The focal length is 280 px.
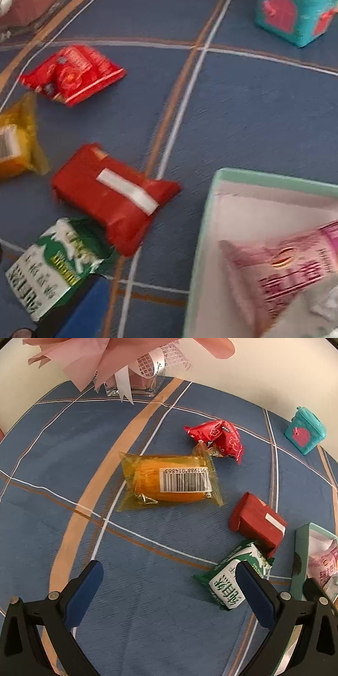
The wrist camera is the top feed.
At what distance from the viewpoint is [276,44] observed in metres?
0.27

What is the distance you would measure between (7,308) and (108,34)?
0.29m

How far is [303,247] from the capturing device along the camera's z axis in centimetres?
13.5

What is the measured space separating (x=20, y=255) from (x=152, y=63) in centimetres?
20.7

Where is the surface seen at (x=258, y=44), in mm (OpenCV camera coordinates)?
(90, -136, 272)

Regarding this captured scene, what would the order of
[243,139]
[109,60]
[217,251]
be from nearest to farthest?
1. [217,251]
2. [243,139]
3. [109,60]

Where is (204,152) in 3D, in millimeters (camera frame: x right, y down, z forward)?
(26, -12, 211)

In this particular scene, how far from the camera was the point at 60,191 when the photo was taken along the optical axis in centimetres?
18.4

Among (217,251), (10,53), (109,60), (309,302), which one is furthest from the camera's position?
(10,53)

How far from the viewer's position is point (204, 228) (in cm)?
15.2

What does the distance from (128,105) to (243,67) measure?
4.47 inches

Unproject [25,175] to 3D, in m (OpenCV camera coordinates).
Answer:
(-0.123, 0.003, 0.220)

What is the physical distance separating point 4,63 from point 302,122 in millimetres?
363

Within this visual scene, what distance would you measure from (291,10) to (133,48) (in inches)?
6.72

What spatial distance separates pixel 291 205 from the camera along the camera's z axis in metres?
0.18

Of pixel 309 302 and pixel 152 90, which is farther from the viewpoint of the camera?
pixel 152 90

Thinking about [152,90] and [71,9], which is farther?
[71,9]

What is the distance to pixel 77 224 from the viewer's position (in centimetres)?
17.5

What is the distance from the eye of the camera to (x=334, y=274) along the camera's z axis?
4.83 inches

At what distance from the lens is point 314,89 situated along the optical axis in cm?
23.4

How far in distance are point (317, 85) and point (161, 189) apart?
18.1 centimetres

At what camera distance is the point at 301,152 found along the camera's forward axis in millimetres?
202

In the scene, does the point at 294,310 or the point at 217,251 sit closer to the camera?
the point at 294,310
